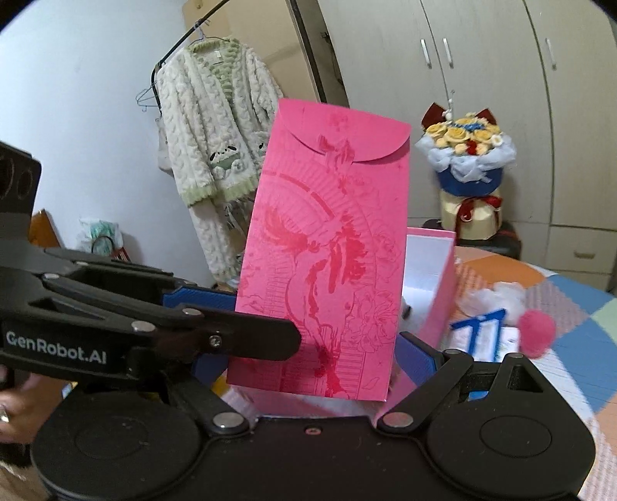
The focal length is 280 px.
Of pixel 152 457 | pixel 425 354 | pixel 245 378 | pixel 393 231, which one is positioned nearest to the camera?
pixel 152 457

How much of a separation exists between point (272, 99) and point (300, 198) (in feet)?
3.541

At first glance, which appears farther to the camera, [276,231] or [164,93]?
[164,93]

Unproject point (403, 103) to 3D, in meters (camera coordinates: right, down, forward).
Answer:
(0.308, -0.569, 0.812)

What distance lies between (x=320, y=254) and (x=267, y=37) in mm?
1309

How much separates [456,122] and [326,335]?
2.441 ft

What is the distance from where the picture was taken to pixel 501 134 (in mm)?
565

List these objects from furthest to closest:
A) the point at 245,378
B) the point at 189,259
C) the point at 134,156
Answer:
the point at 189,259, the point at 134,156, the point at 245,378

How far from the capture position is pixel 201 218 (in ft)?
3.286

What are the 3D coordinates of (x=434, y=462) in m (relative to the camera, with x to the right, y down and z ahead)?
(0.022, 0.035, 0.041)

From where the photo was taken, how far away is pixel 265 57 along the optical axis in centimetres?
100.1

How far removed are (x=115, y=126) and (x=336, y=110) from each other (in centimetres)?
148.0

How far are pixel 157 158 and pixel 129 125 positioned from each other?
0.256 meters

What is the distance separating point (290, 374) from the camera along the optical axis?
0.137 meters

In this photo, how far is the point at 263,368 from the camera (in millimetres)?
136

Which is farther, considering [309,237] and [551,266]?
[551,266]

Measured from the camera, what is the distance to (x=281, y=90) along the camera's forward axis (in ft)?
3.362

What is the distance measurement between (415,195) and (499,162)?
430 millimetres

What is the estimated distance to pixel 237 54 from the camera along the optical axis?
863 mm

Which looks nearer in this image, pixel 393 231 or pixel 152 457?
pixel 152 457

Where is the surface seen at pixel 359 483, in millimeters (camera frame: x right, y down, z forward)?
(8, 36, 39)

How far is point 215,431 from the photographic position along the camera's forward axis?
0.052m

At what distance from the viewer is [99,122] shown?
0.971 m
